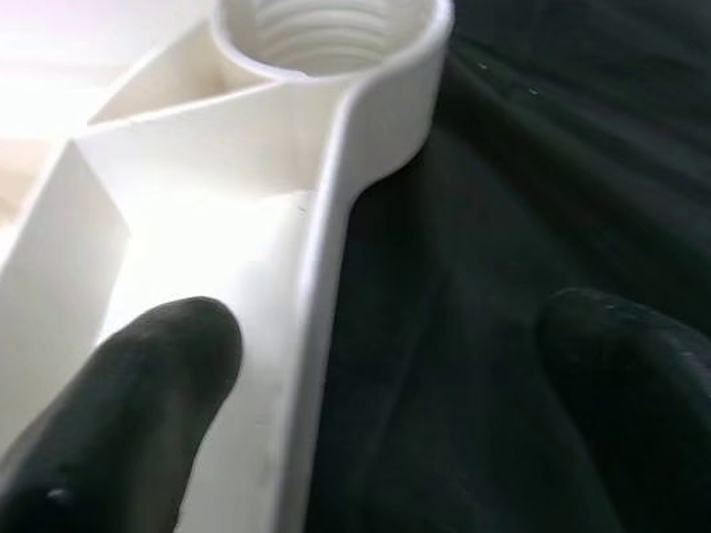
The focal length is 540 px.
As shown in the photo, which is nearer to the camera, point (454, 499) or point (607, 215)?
point (454, 499)

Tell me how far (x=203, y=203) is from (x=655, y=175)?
12.4cm

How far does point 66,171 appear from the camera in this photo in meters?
0.13

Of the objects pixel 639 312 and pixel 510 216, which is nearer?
pixel 639 312

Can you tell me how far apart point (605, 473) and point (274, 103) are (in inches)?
3.97

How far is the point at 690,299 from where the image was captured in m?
0.12

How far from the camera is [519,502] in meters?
0.10

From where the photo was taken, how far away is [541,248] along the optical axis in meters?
0.14

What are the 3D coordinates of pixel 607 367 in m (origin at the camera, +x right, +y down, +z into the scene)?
(0.036, 0.015, 0.077)

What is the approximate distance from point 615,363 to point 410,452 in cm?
4.7

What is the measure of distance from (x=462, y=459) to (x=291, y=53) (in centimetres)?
12.0

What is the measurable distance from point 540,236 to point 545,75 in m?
0.07

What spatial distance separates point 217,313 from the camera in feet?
0.29

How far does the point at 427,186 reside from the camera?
0.15 meters

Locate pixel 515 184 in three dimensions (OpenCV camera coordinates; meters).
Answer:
(0.044, -0.022, 0.149)

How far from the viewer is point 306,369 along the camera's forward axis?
82 millimetres

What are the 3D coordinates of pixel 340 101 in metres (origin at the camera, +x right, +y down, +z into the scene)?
(-0.003, -0.036, 0.117)

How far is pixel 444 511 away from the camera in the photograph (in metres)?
0.10

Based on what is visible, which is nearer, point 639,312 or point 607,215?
point 639,312

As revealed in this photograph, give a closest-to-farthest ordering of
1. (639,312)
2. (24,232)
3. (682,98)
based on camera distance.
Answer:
(639,312) < (24,232) < (682,98)

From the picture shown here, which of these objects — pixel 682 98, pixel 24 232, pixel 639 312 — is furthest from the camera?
pixel 682 98

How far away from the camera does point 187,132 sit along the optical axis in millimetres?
131

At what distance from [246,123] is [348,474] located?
84 mm
